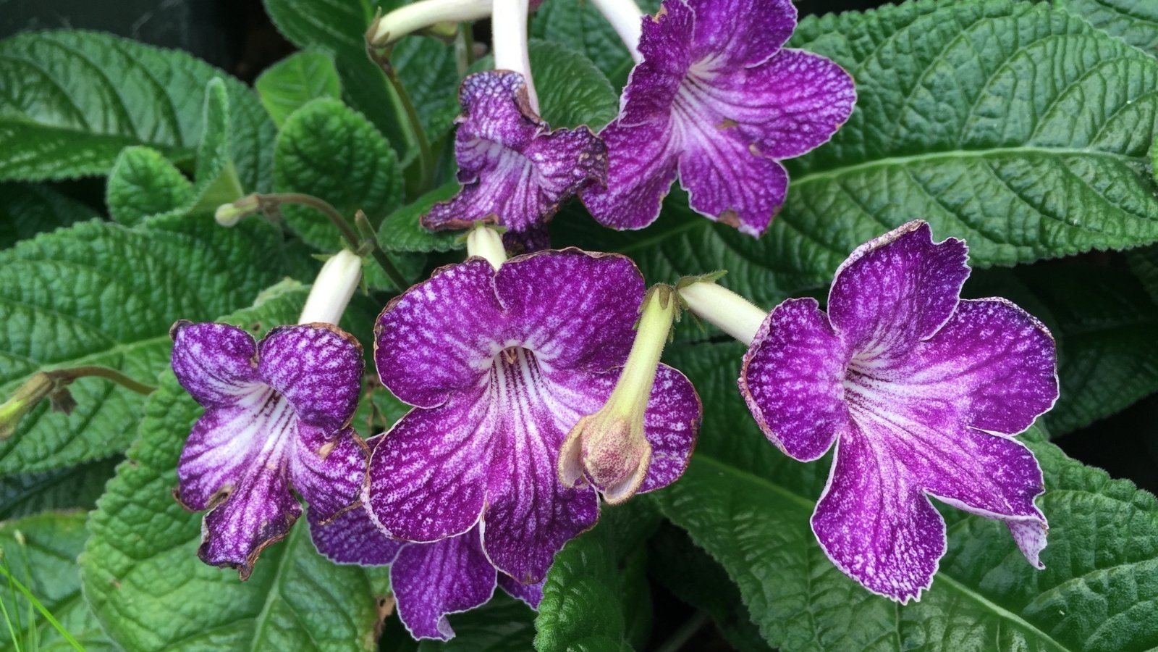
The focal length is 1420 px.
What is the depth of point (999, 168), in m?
0.230
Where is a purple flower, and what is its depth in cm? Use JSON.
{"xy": [907, 406], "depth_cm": 19.3}
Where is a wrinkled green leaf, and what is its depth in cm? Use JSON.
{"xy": [192, 590], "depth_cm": 22.9}
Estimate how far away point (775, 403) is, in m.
0.176
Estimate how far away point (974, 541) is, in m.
0.215
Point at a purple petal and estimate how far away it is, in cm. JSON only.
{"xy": [533, 465], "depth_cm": 19.3}
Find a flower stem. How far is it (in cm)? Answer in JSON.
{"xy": [341, 227], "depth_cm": 24.0}
